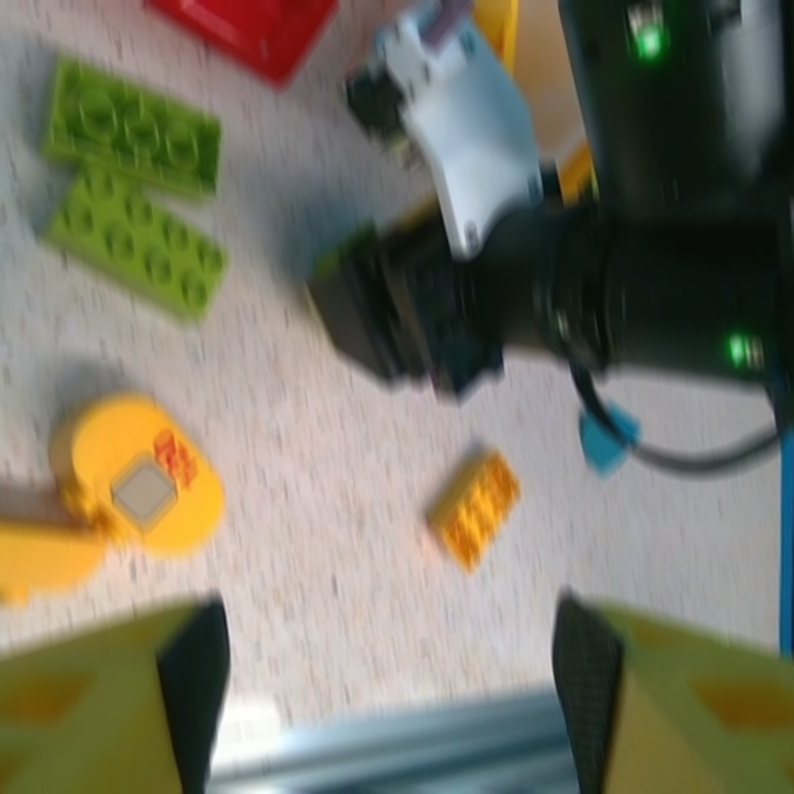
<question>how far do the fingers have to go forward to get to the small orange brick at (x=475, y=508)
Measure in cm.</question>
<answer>22.2 centimeters.</answer>
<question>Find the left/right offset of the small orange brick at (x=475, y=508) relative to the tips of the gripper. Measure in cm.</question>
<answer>Right by 4.5 centimeters.</answer>
